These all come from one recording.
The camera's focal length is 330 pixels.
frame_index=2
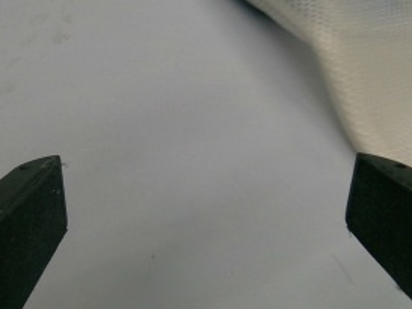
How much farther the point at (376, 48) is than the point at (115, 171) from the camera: 50 mm.
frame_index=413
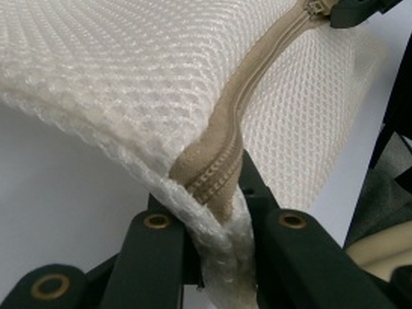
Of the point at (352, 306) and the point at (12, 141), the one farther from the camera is the point at (12, 141).
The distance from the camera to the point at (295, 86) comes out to 161 mm.
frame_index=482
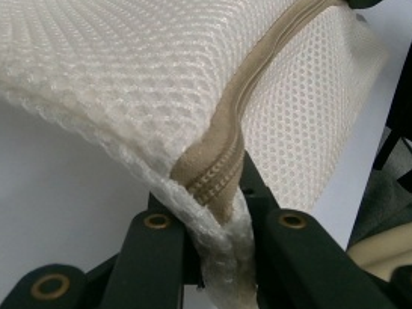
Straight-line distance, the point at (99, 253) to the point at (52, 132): 45 mm.
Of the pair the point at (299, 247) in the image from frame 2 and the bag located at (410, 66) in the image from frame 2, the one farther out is the bag located at (410, 66) in the image from frame 2.
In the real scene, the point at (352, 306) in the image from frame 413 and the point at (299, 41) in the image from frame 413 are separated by 139 mm, point to point.
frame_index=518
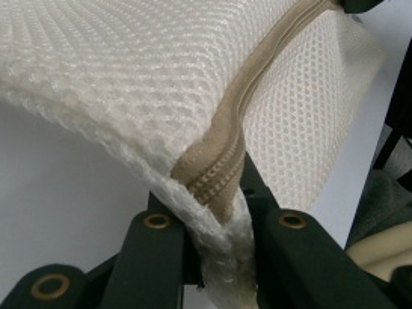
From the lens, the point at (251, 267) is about 75 mm away.
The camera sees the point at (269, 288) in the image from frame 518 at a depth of 70 mm.
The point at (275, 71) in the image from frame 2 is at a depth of 213 mm.
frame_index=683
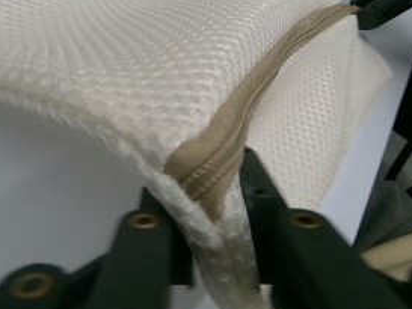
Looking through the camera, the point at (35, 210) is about 103 mm away.
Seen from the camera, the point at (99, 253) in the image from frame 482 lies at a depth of 100 mm.
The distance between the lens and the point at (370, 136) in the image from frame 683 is 224 mm.
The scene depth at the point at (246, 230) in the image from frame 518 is 74 mm.
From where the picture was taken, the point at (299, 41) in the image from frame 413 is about 161 mm away.
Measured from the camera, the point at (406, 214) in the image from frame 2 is 81 mm away.
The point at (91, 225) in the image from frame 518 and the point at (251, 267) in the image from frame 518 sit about 55 mm from each other.
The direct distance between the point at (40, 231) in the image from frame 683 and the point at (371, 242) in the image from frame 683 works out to 255 mm.
